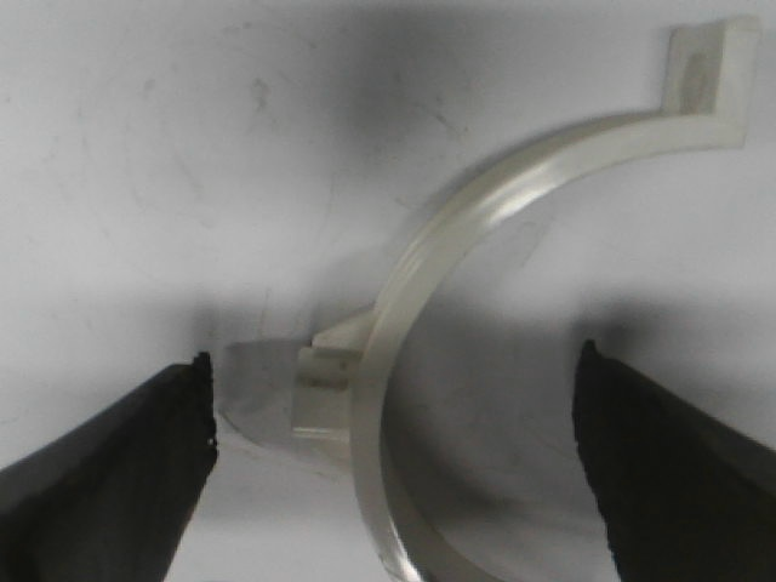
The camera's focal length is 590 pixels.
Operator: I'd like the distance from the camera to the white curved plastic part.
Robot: 118 millimeters.
